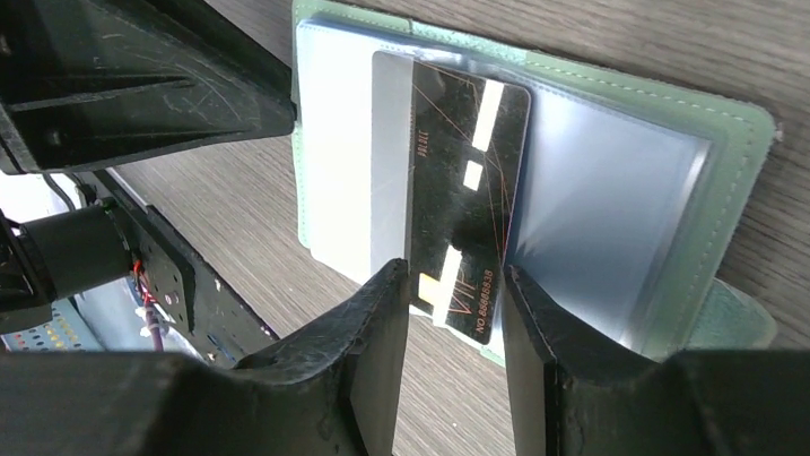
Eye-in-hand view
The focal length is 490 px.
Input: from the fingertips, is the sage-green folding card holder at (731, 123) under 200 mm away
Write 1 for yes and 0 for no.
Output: 1
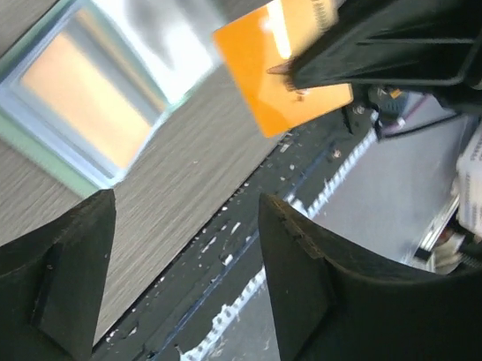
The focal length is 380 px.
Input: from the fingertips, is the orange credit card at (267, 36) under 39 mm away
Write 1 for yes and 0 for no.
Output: 0
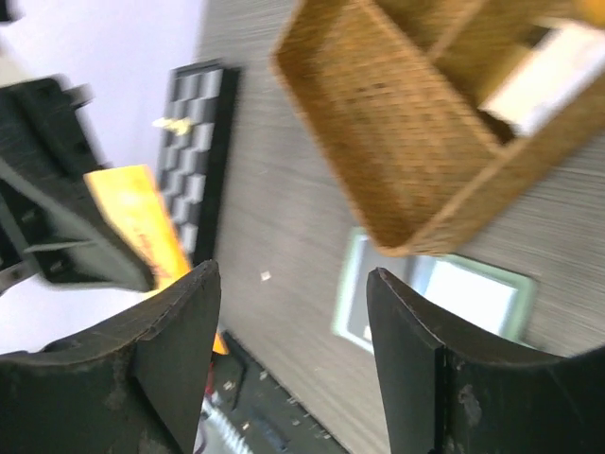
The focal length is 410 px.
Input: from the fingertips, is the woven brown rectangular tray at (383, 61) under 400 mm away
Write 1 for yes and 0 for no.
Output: 1
